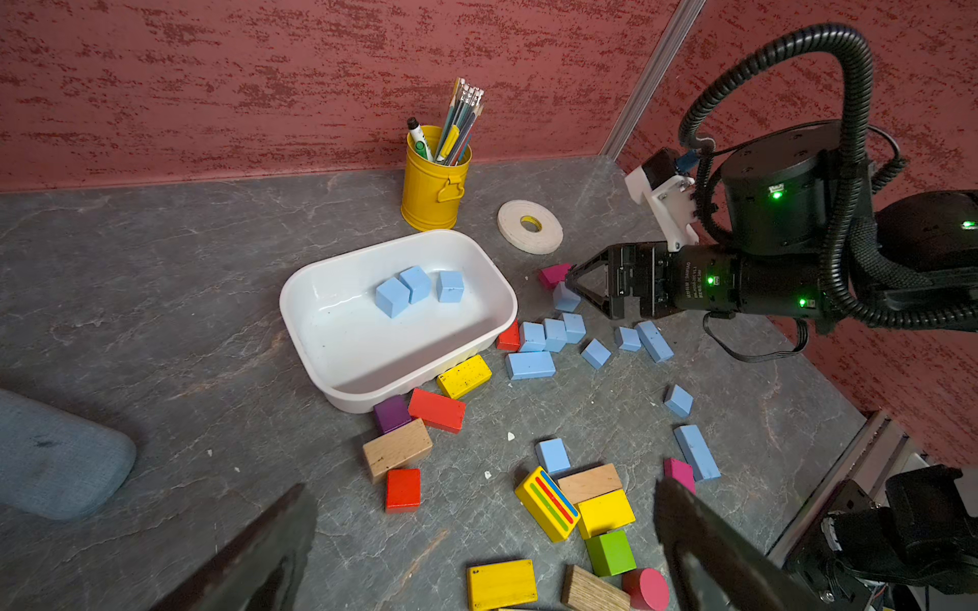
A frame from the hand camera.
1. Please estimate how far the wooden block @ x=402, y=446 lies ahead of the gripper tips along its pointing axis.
about 171 mm
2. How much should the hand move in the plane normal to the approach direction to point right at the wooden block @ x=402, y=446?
78 mm to the left, 174 mm down
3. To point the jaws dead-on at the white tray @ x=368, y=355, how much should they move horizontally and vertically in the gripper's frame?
135 mm to the left, 143 mm down
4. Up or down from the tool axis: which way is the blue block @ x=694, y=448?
down
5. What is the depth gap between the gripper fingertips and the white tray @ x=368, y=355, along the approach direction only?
about 268 mm
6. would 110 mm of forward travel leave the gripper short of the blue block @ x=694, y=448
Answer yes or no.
yes
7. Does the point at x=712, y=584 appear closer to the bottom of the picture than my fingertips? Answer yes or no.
yes
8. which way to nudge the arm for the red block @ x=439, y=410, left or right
left
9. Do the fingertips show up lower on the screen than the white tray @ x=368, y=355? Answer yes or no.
yes
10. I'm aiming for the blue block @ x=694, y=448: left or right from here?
right
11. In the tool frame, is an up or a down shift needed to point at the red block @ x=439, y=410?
down
